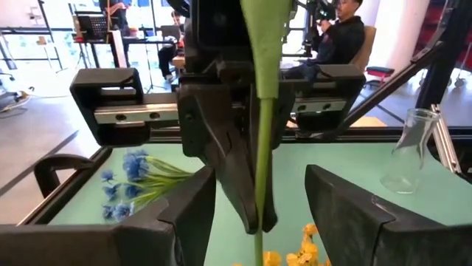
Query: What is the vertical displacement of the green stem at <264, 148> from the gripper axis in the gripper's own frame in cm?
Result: up 1.3 centimeters
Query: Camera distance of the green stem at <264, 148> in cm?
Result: 10.6 centimeters
